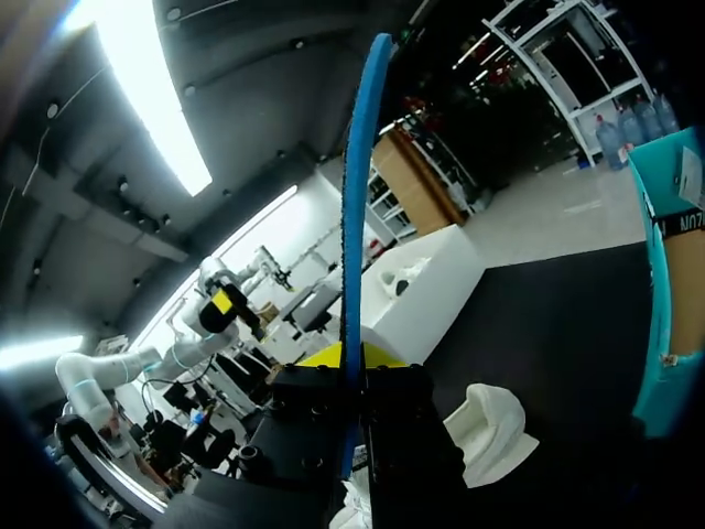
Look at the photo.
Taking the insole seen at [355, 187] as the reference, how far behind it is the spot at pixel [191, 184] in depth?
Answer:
approximately 177 centimetres
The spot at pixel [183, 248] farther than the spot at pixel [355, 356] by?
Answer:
approximately 381 centimetres
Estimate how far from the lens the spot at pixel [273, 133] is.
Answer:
approximately 368 centimetres
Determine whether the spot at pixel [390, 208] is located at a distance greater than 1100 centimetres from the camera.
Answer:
nope
